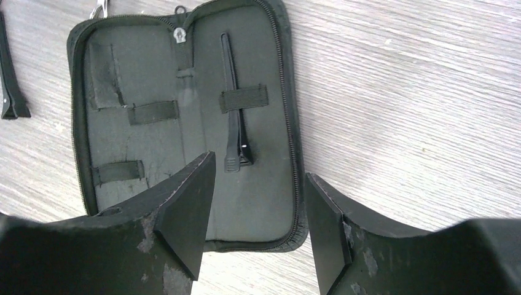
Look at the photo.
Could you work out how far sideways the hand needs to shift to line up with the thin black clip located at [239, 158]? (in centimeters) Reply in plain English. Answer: For the fingers to line up with the thin black clip located at [239, 158], the hand should shift 1.5 cm to the left.
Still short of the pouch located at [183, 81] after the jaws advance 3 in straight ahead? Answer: yes
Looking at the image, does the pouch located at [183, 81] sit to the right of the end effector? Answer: no
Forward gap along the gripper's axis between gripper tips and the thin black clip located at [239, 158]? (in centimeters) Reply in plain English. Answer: The thin black clip located at [239, 158] lies ahead of the gripper tips, along the gripper axis, by 5.2 cm.
